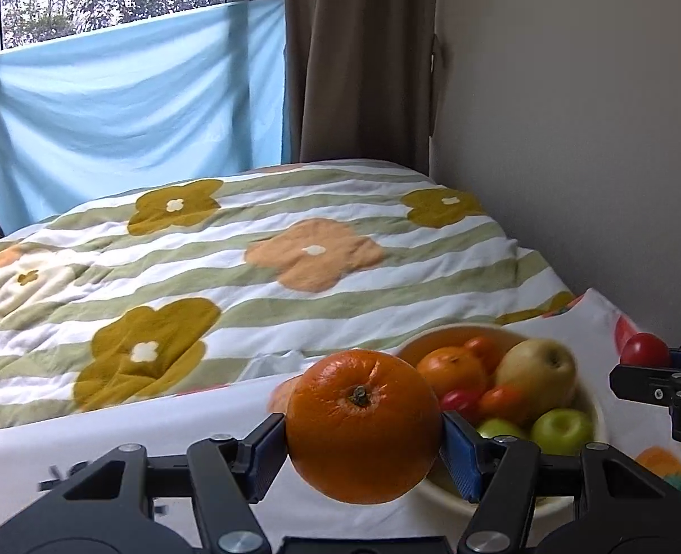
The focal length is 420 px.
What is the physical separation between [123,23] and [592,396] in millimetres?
1598

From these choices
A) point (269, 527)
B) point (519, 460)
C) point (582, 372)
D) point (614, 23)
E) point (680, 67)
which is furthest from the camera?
point (614, 23)

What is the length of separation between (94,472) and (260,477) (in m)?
0.046

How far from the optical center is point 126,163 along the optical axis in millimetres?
1362

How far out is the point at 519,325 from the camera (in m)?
0.442

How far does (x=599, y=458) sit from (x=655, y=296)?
3.021 ft

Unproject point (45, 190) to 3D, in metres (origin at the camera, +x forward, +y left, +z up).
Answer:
(1.265, 1.104, 0.359)

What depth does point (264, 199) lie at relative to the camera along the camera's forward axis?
43.64 inches

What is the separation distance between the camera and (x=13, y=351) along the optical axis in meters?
0.659

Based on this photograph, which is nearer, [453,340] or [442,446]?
[442,446]

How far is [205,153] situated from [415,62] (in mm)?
828

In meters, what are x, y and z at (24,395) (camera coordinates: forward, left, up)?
(0.573, 0.574, -0.189)

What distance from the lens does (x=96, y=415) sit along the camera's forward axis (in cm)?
33.0

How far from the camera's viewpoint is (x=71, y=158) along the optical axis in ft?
4.133

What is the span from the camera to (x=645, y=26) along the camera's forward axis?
58.9cm

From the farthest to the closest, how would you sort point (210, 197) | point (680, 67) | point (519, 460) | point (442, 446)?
1. point (210, 197)
2. point (680, 67)
3. point (442, 446)
4. point (519, 460)

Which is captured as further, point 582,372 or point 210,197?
point 210,197

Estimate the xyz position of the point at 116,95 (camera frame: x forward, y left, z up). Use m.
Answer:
(1.230, 0.788, 0.657)

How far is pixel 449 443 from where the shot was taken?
0.124 metres

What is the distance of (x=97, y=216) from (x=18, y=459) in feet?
3.105

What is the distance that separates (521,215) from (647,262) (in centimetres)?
43.9

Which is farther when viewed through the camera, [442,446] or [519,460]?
[442,446]

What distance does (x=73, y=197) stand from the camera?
132.6cm
